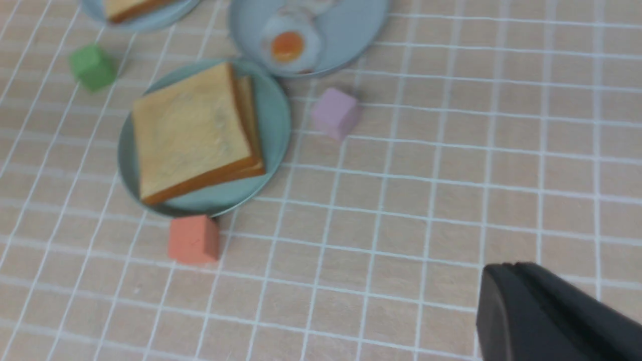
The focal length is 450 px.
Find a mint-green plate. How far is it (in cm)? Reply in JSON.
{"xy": [212, 201], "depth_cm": 46.8}
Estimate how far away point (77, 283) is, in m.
0.460
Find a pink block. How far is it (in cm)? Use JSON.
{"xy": [335, 112], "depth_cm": 44.7}
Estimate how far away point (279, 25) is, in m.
0.524
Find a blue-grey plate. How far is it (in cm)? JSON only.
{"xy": [161, 18], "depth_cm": 56.1}
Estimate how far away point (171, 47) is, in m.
0.556
